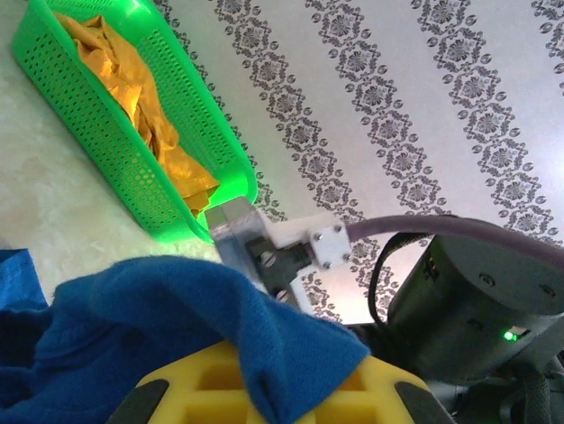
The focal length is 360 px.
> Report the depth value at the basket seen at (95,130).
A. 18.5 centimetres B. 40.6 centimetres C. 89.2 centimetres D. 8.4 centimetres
B
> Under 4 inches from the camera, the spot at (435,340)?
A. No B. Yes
A
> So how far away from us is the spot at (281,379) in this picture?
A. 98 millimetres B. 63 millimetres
B
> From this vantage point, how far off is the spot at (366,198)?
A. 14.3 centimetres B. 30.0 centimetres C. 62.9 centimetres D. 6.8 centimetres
C
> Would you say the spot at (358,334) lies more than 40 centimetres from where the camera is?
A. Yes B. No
B
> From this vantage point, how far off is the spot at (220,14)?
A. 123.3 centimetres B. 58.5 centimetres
B
